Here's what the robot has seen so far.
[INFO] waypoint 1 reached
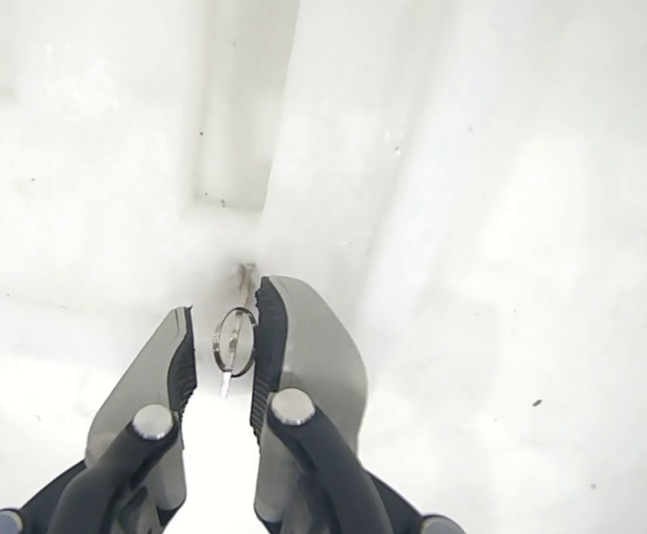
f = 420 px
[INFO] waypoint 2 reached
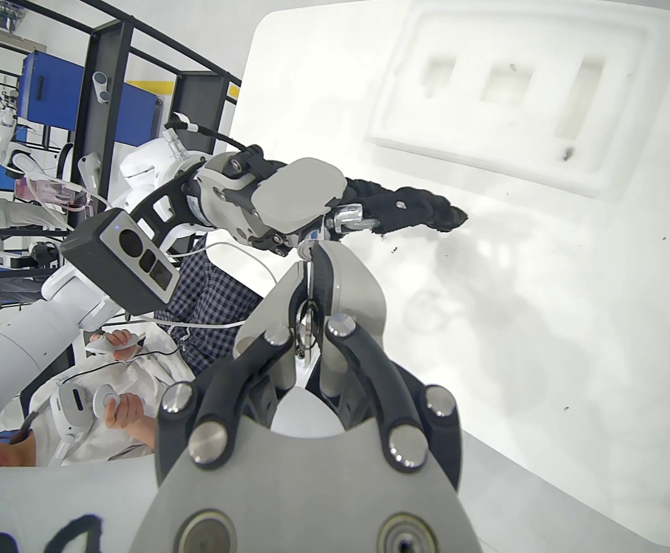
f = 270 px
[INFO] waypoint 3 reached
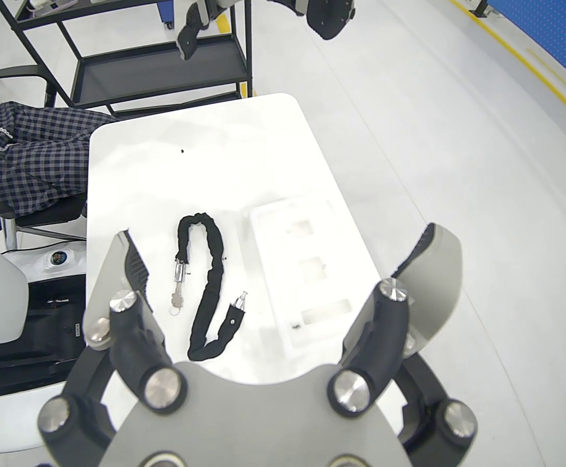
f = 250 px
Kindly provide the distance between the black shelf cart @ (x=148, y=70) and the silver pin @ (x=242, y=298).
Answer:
1.142 m
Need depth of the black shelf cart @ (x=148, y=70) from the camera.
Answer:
1.030 m
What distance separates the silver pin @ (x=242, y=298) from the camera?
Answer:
0.505 m
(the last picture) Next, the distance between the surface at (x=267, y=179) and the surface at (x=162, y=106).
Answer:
1.074 m
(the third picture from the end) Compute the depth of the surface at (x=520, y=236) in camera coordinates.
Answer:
0.159 m
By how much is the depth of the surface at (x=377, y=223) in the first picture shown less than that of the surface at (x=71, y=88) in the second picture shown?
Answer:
1.134 m
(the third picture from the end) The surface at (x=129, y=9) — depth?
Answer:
0.117 m
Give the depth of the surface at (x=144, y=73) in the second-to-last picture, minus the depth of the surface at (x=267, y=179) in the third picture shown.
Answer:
1.124 m
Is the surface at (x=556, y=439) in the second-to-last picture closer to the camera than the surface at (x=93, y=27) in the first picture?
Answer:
no
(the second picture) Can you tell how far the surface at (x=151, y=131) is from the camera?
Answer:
1.730 m
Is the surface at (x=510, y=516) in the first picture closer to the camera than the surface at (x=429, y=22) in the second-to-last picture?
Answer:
yes
